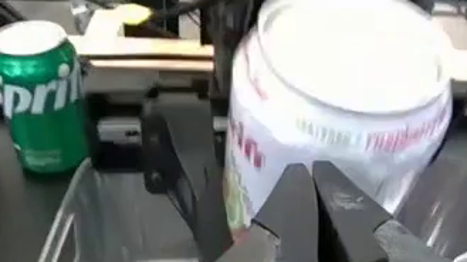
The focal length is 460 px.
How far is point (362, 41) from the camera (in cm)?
13.1
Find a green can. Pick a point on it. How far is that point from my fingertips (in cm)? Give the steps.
Where the fingertips would meet: pixel (302, 184), depth ≈ 10.9 cm
Green can: pixel (33, 64), depth ≈ 34.1 cm
Ahead = object depth − fingertip depth = 34.1 − 10.9 = 23.2 cm
Right of the fingertips ≈ -17.8 cm
Down from the fingertips ≈ -5.0 cm
Straight-line distance = √(ahead² + right² + down²) = √(23.2² + (-17.8)² + (-5.0)²) = 29.7 cm
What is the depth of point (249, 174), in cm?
13.7
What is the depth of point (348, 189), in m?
0.089
